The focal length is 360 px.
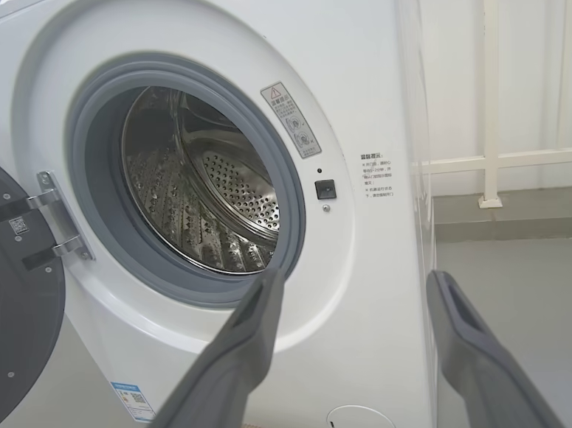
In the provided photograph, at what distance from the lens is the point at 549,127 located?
928 mm

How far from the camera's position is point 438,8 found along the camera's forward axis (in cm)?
90.3

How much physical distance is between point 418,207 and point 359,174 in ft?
0.25

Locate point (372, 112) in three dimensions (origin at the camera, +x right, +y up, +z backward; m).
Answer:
(0.078, 0.092, -0.325)

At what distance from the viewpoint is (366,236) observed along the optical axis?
380 millimetres

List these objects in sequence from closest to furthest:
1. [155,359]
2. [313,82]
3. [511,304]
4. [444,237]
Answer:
[313,82], [155,359], [511,304], [444,237]

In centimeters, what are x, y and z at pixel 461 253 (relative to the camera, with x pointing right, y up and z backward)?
(50.4, -11.5, -99.3)

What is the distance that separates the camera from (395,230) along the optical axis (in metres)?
0.36

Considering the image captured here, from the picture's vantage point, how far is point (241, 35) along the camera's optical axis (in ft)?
1.16

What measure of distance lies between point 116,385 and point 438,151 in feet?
3.19

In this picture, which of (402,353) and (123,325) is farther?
(123,325)

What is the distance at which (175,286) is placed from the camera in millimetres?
542

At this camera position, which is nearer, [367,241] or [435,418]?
[367,241]

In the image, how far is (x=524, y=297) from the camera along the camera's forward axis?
77.6cm

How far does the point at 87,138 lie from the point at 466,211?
0.95m

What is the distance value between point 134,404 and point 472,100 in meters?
1.07

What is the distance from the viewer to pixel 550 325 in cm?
68.4

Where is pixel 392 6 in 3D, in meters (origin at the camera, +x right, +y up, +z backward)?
(0.085, 0.168, -0.287)

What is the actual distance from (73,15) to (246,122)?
21.5 cm

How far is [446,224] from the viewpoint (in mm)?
1003

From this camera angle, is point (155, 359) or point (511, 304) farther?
point (511, 304)

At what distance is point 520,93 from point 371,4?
86.5cm

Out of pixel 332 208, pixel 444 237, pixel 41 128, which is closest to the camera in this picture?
pixel 332 208
